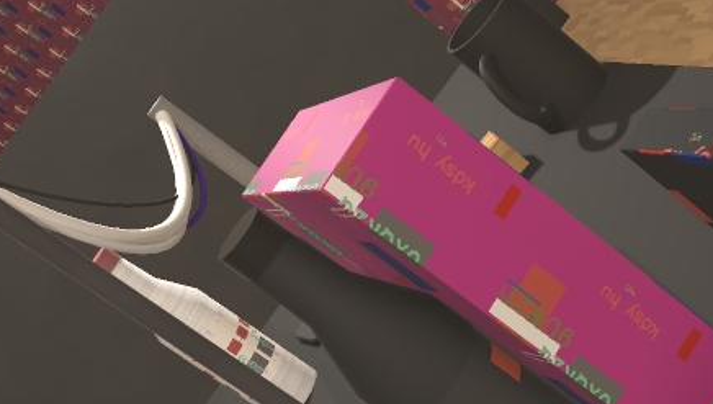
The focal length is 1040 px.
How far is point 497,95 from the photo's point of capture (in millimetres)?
808

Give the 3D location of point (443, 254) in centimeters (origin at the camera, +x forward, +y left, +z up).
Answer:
(45.9, -3.8, -2.3)

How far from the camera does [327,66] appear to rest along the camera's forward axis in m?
1.24

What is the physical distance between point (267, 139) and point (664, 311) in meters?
0.80

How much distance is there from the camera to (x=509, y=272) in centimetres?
46.9

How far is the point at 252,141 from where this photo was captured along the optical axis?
4.057 ft

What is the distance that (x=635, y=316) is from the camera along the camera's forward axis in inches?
19.29

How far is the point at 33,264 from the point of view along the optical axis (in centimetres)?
120.4

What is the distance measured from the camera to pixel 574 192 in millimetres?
771

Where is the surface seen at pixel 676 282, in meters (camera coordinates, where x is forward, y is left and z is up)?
(0.595, -0.179, -0.045)

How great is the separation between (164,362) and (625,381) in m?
0.85

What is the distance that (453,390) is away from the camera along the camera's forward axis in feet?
1.54

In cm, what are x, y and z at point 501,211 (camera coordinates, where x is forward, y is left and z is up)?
(46.8, -6.4, -0.5)

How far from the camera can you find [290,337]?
111.1cm

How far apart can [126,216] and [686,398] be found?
2.759ft
